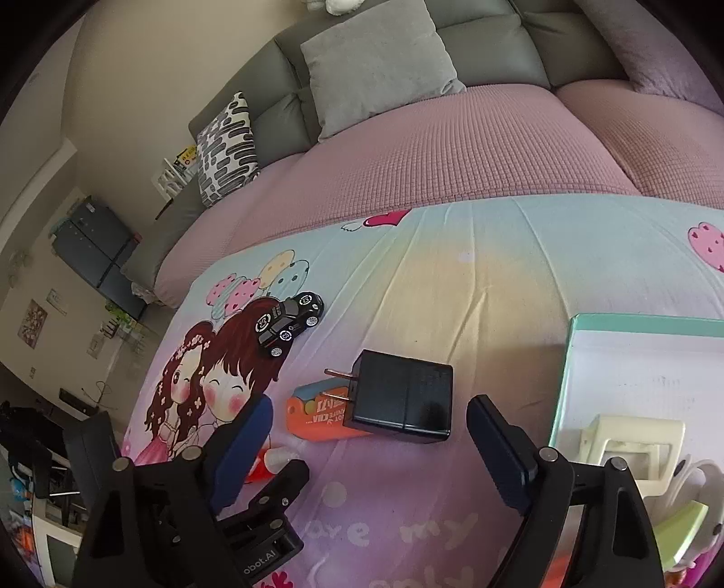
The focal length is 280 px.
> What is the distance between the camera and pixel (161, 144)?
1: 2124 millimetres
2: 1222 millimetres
2: 1222 millimetres
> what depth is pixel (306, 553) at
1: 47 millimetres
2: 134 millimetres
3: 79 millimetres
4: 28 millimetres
2: 134 millimetres
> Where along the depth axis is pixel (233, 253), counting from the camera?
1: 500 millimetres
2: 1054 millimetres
1: 500 millimetres
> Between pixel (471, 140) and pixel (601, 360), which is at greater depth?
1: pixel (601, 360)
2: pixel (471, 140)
2: pixel (471, 140)
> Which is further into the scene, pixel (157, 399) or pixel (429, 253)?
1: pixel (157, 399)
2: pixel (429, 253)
1: pixel (157, 399)
